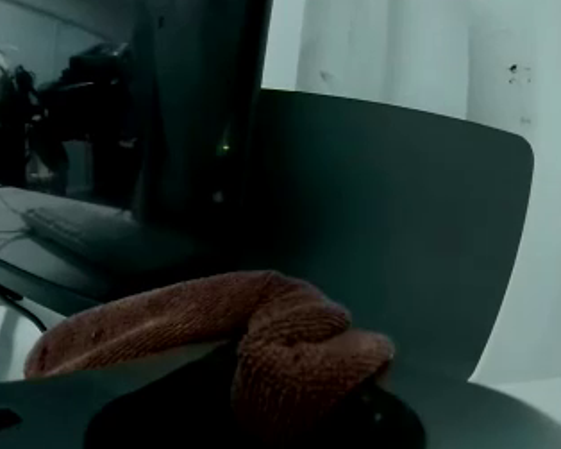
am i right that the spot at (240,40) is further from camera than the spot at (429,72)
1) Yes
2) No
2)

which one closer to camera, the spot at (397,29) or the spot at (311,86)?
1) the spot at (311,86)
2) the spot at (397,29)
1)

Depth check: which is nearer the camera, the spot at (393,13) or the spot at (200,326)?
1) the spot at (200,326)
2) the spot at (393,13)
1)

